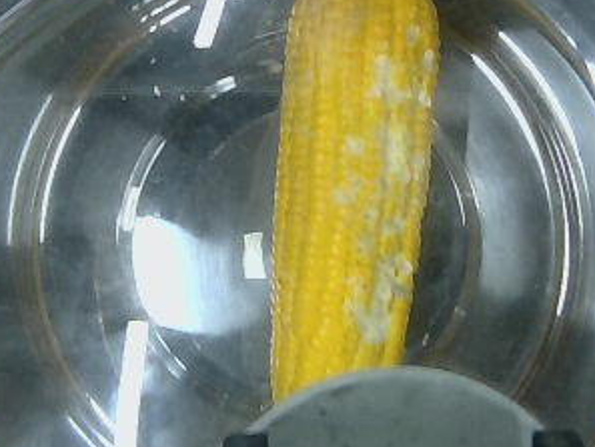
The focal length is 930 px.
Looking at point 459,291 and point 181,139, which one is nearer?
point 181,139

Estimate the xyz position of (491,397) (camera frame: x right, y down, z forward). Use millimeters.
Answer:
(32, 29, 155)

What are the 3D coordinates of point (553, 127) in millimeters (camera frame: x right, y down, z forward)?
(72, -27, 259)

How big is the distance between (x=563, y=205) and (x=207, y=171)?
106mm

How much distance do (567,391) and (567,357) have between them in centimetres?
1.1

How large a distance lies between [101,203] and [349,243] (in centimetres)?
7.6

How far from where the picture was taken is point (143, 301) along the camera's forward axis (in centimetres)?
28.0

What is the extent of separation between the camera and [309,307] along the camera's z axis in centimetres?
29.5

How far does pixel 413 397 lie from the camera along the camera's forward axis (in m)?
0.154

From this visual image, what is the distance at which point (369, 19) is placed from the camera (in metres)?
0.284

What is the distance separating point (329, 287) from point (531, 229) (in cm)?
6.5

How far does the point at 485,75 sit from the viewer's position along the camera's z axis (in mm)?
275

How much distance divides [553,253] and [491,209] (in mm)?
25

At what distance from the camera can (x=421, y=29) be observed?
0.287 meters

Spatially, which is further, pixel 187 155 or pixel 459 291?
pixel 459 291

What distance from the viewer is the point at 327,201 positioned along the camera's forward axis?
29.0 centimetres

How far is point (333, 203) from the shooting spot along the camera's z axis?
28.9cm

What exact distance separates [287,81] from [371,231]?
0.179ft

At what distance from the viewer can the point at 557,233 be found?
0.909 ft

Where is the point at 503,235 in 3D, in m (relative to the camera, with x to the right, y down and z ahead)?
(0.065, 0.004, 0.293)
